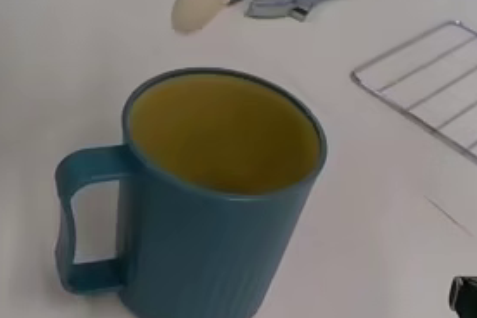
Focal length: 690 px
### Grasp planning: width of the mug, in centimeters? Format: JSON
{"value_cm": 8.8}

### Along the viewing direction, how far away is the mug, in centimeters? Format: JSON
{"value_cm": 30.8}

